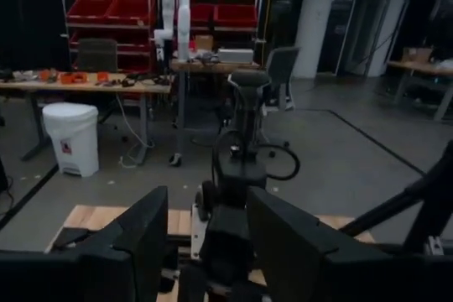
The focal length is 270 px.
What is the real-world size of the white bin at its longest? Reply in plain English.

Approximately 0.63 m.

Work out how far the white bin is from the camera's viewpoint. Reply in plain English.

The camera is 2.21 m from the white bin.

